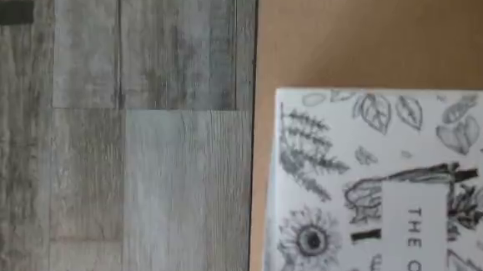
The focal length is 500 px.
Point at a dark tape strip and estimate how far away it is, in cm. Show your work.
Position in the image: (15, 11)
Opposite edges: (17, 0), (17, 24)
Size in pixels = 24 - 0 = 24 px
Real size ~ 1.8 cm
Depth = focal length * real size / size in pixels = 500 * 1.8 / 24 = 37.5 cm
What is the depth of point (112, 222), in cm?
37.2
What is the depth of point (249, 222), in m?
0.373
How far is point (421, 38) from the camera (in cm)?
30.2
